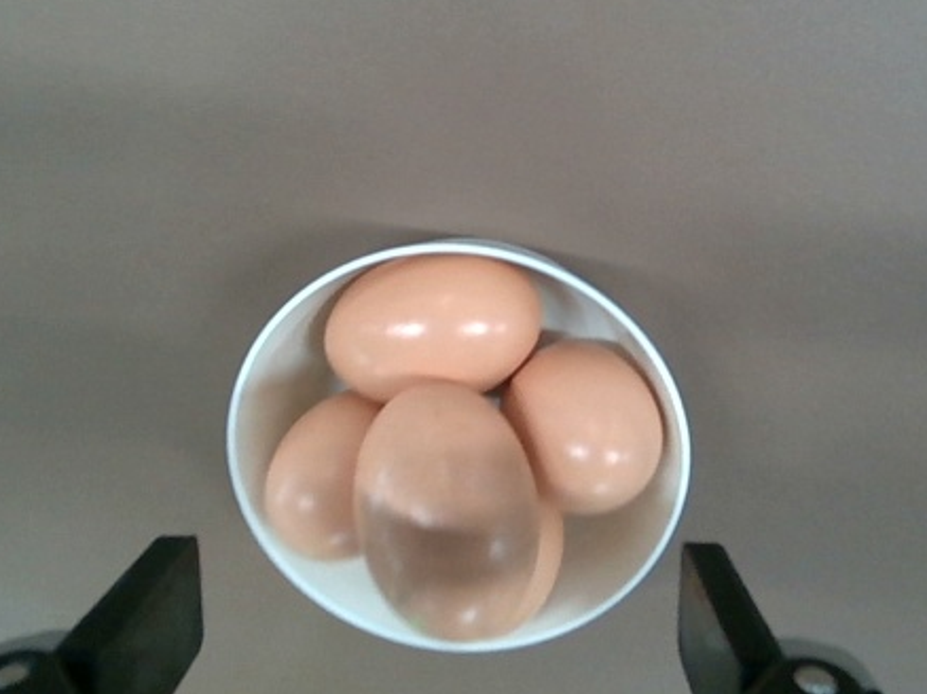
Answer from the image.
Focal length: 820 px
### Could you check if the egg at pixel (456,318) is to the left or right of the bowl at pixel (614,546) in this image?
left

### To get to the bowl at pixel (614,546), does the egg need to travel up or down in the frame?
down

